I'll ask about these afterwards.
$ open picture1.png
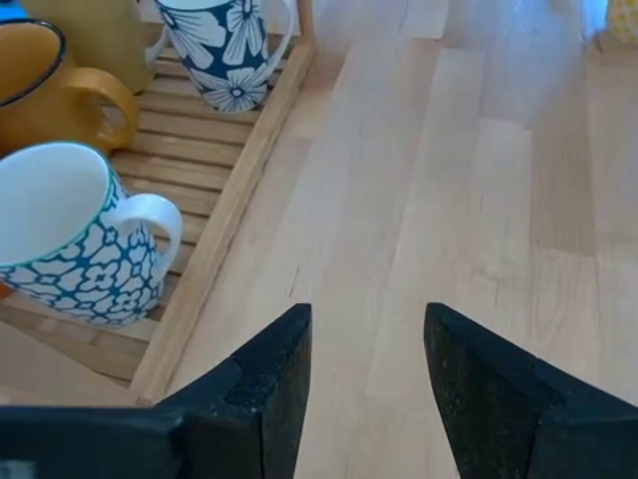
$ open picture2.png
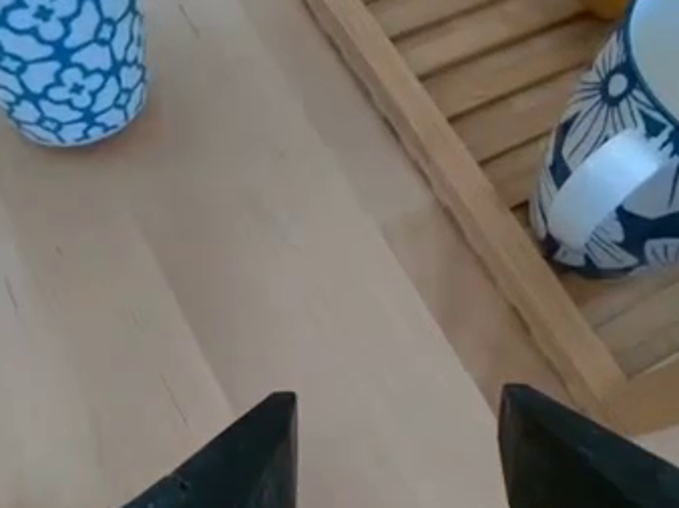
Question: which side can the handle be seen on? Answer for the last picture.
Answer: right

